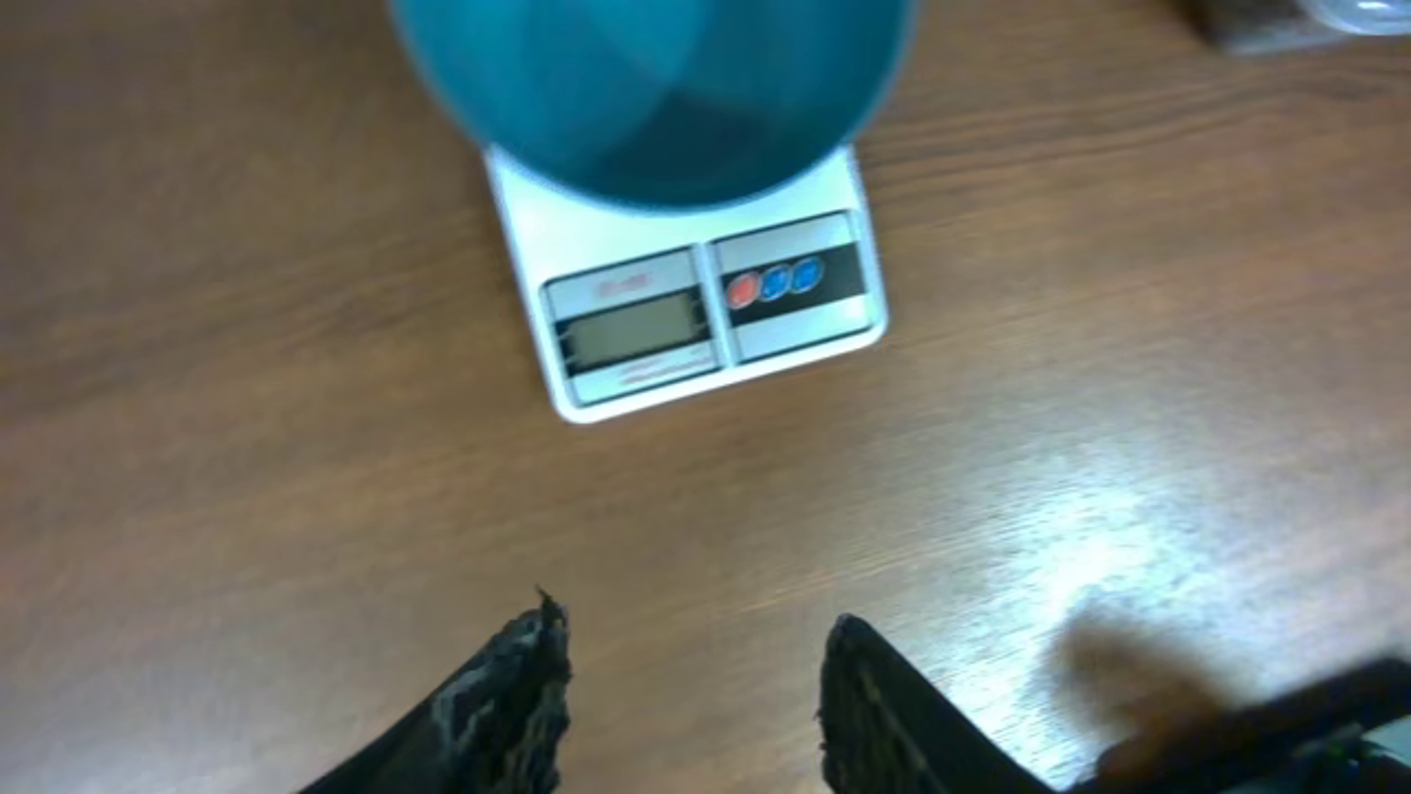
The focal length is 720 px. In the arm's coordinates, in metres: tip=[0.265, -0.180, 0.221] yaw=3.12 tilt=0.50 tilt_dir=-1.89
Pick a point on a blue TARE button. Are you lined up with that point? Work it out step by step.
Blue TARE button: pixel (810, 265)
Where the gripper would land: (622, 482)
Offset right in the image ~ 0.081 m
Offset up in the image ~ 0.098 m
Image right, in the arm's axes = (cos(yaw), sin(yaw)) = (cos(3.12), sin(3.12)) = (-1.000, 0.022)
Image up, in the arm's axes = (-sin(yaw), cos(yaw)) = (-0.022, -1.000)
Move = offset right * image right + offset up * image up = 0.081 * (-1.000, 0.022) + 0.098 * (-0.022, -1.000) = (-0.083, -0.096) m
Target = tip + move = (0.265, -0.180) + (-0.083, -0.096) = (0.182, -0.276) m
Length of the move = sqrt((-0.083)**2 + (-0.096)**2) = 0.127 m
Lined up (within 0.02 m)? 0.127 >= 0.02, so no
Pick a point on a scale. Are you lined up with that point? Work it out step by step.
Scale: pixel (684, 301)
Where the gripper would land: (622, 482)
Offset right in the image ~ 0.024 m
Offset up in the image ~ 0.081 m
Image right, in the arm's axes = (cos(yaw), sin(yaw)) = (cos(3.12), sin(3.12)) = (-1.000, 0.022)
Image up, in the arm's axes = (-sin(yaw), cos(yaw)) = (-0.022, -1.000)
Move = offset right * image right + offset up * image up = 0.024 * (-1.000, 0.022) + 0.081 * (-0.022, -1.000) = (-0.026, -0.080) m
Target = tip + move = (0.265, -0.180) + (-0.026, -0.080) = (0.239, -0.260) m
Length of the move = sqrt((-0.026)**2 + (-0.080)**2) = 0.084 m
Lined up (within 0.02 m)? 0.084 >= 0.02, so no
